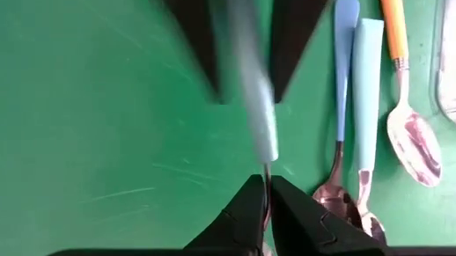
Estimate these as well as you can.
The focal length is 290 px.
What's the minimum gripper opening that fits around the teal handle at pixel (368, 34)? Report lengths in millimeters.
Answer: 18 millimeters.
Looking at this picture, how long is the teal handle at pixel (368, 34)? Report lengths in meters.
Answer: 0.109 meters.
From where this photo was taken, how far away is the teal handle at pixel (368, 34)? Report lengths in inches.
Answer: 8.1 inches.
